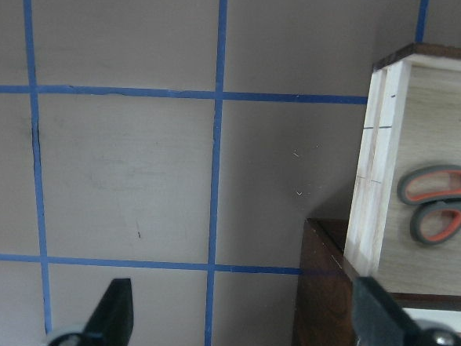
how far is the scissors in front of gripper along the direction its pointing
7.6 inches
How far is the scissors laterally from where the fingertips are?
right: 7.9 inches
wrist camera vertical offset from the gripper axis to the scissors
up: 1.2 inches
